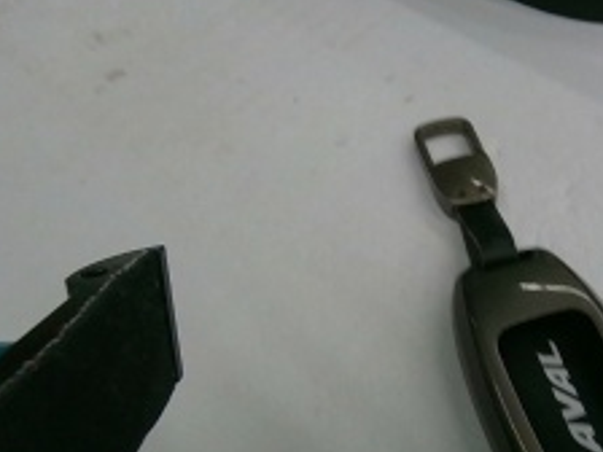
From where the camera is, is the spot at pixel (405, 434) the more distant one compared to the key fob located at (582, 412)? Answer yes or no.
yes
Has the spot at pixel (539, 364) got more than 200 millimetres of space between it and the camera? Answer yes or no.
no
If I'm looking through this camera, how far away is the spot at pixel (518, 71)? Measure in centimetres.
The camera is 22.0 centimetres from the spot at pixel (518, 71).
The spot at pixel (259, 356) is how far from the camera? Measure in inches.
That's 6.6 inches.
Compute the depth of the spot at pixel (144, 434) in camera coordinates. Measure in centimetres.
8.7 centimetres, roughly.
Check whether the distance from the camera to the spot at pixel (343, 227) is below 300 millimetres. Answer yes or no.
yes
